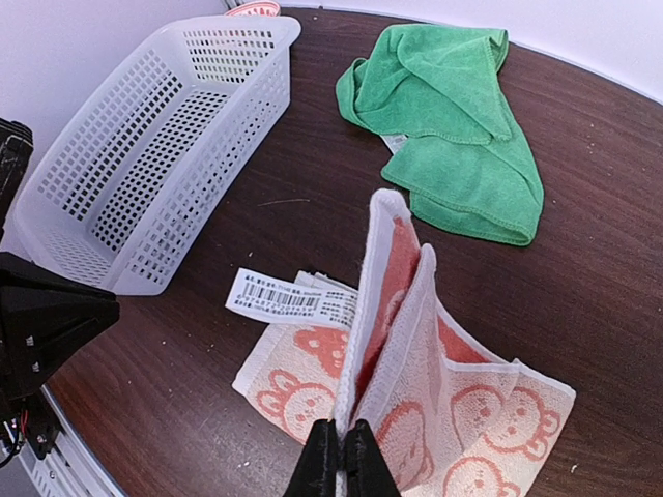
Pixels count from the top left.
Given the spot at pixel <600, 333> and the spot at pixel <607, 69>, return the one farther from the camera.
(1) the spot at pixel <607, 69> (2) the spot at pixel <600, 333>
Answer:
(1)
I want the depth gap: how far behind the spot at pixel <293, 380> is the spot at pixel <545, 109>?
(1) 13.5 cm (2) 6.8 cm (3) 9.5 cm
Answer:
(2)
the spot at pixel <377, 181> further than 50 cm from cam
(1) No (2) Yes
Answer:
(1)
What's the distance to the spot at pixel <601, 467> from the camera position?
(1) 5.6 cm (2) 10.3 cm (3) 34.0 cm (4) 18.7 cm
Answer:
(4)
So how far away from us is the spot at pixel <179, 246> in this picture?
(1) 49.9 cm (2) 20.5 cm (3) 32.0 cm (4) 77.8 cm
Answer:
(3)
